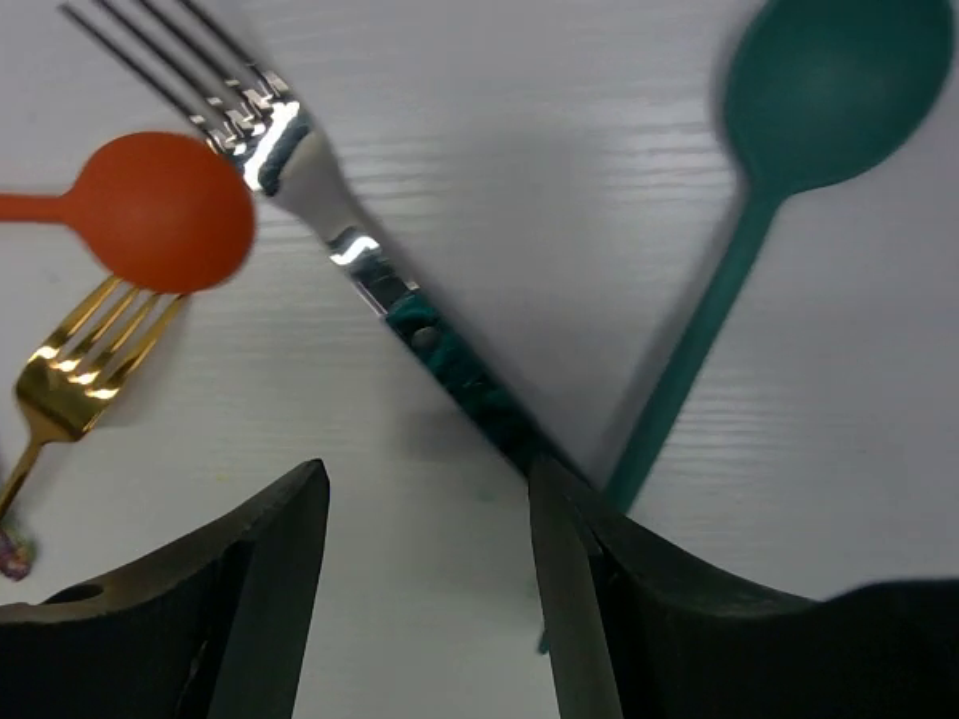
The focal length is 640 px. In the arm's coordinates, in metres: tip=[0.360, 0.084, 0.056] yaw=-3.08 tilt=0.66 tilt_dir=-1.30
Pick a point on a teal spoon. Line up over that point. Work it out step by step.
Teal spoon: at (820, 92)
Going straight down, the gripper lands at: (448, 432)
Offset right in the image ~ 0.084 m
Offset up in the image ~ 0.083 m
Image right, in the arm's axes = (cos(yaw), sin(yaw)) = (cos(-3.08), sin(-3.08)) = (-0.998, -0.062)
Image up, in the arm's axes = (-sin(yaw), cos(yaw)) = (0.062, -0.998)
Move = offset right * image right + offset up * image up = 0.084 * (-0.998, -0.062) + 0.083 * (0.062, -0.998) = (-0.079, -0.088) m
Target = tip + move = (0.360, 0.084) + (-0.079, -0.088) = (0.281, -0.004) m
Distance to move = sqrt((-0.079)**2 + (-0.088)**2) = 0.118 m
Lined up before the move (within 0.02 m)? 0.118 >= 0.02, so no
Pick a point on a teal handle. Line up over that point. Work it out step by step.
Teal handle: at (457, 367)
Going straight down, the gripper lands at: (448, 432)
Offset right in the image ~ 0.004 m
Offset up in the image ~ 0.021 m
Image right, in the arm's axes = (cos(yaw), sin(yaw)) = (cos(-3.08), sin(-3.08)) = (-0.998, -0.062)
Image up, in the arm's axes = (-sin(yaw), cos(yaw)) = (0.062, -0.998)
Move = offset right * image right + offset up * image up = 0.004 * (-0.998, -0.062) + 0.021 * (0.062, -0.998) = (-0.003, -0.021) m
Target = tip + move = (0.360, 0.084) + (-0.003, -0.021) = (0.357, 0.063) m
Distance to move = sqrt((-0.003)**2 + (-0.021)**2) = 0.021 m
Lined up before the move (within 0.02 m)? 0.021 >= 0.02, so no
